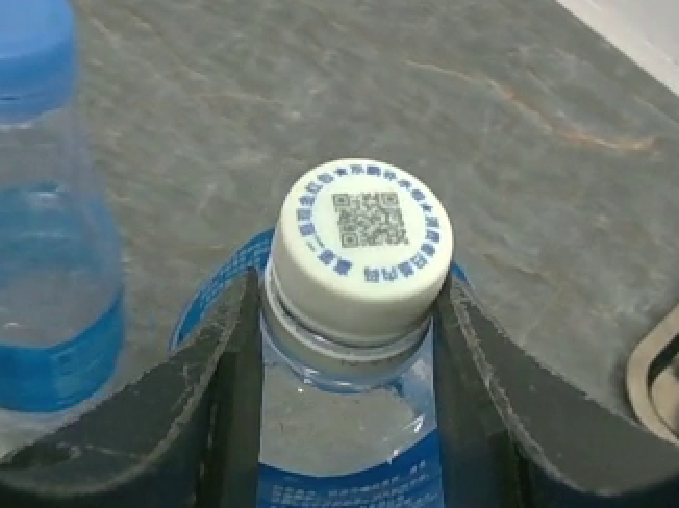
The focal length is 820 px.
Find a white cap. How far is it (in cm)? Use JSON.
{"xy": [363, 232], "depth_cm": 13.4}
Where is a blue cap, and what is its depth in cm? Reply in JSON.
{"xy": [3, 28], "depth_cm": 18.2}
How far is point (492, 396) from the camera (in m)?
0.092
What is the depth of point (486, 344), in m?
0.109
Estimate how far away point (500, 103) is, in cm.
53.5
